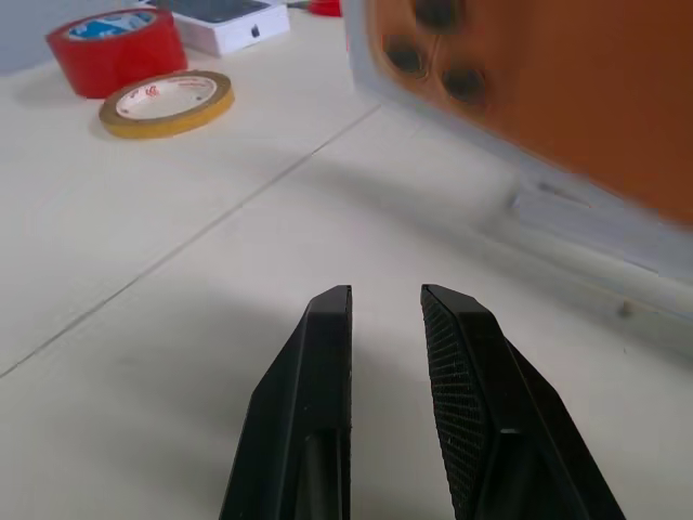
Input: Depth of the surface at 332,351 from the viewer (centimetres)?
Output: 7.0 cm
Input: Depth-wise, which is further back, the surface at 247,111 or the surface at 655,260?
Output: The surface at 247,111
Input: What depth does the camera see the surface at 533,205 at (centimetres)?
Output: 21.9 cm
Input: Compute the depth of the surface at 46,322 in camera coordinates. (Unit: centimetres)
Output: 19.6 cm
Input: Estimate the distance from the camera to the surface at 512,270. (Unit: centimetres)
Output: 19.0 cm
